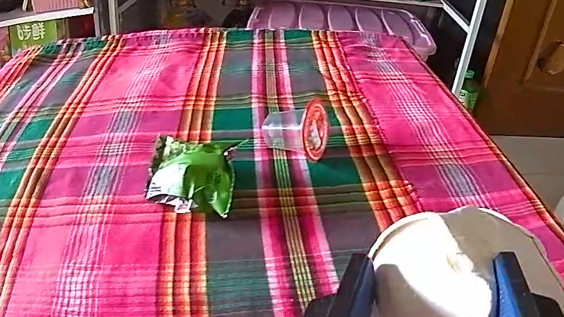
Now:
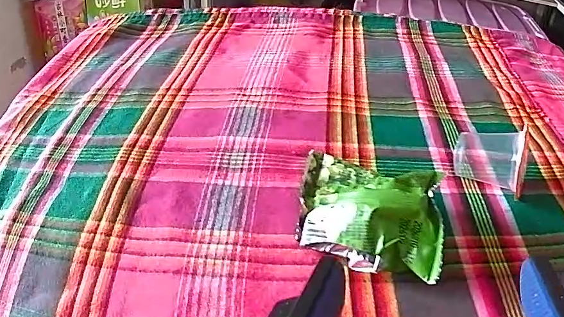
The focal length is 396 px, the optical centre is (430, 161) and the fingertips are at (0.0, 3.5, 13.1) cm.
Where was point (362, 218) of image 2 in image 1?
[180, 173]
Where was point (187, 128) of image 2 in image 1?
[83, 130]
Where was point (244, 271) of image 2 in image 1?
[110, 220]
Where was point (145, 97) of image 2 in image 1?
[55, 110]
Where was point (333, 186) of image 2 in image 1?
[170, 157]
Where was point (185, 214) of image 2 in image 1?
[76, 188]
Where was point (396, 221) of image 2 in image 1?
[204, 175]
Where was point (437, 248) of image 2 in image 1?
[230, 191]
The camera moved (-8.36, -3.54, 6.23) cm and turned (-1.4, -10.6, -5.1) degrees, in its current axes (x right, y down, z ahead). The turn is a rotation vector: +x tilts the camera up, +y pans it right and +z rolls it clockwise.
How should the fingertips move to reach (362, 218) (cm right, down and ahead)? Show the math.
Match in image 1: (180, 173)
Lens distortion: too large to triangulate
Estimated depth ≈ 17.5 cm
Right of the camera = (x − centre x) × depth ÷ focal length = (362 − 430) × 17.5 ÷ 396 = -3.0 cm
Down from the camera = (y − centre y) × depth ÷ focal length = (218 − 161) × 17.5 ÷ 396 = 2.5 cm
Offset = (right, down, depth) − fingertips = (-3.0, 2.5, 17.5) − (0.0, 3.5, 13.1) = (-3.0, -1.0, 4.4) cm
Between the fingers? no
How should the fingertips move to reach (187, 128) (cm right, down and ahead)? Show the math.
Match in image 1: (83, 130)
Lens distortion: too large to triangulate
Estimated depth ≈ 22.9 cm
Right of the camera ≈ -16.3 cm
Down from the camera ≈ -2.3 cm
Offset = (right, down, depth) − fingertips = (-16.3, -2.3, 22.9) − (0.0, 3.5, 13.1) = (-16.3, -5.8, 9.8) cm
Between the fingers? no
